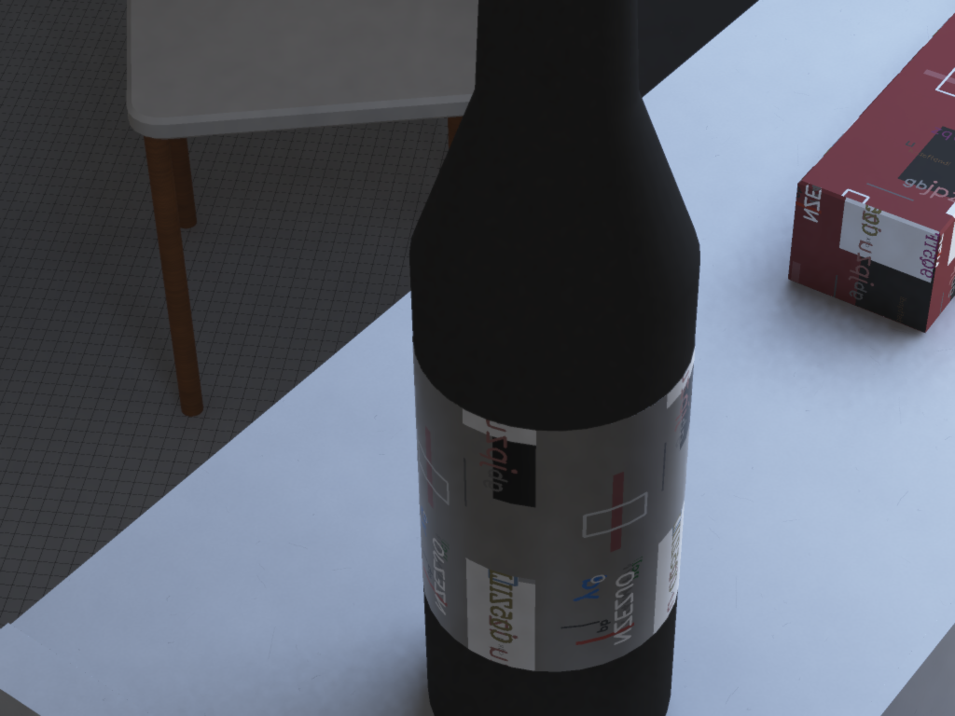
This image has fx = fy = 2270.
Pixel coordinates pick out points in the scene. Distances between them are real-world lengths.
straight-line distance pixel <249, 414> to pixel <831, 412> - 225 centimetres
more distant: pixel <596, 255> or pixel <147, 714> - pixel <147, 714>
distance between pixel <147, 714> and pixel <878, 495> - 20 centimetres
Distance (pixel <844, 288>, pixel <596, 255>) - 24 centimetres
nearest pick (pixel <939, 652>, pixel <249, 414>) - pixel <939, 652>
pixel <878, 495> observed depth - 61 centimetres
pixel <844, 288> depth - 66 centimetres
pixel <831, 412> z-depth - 63 centimetres
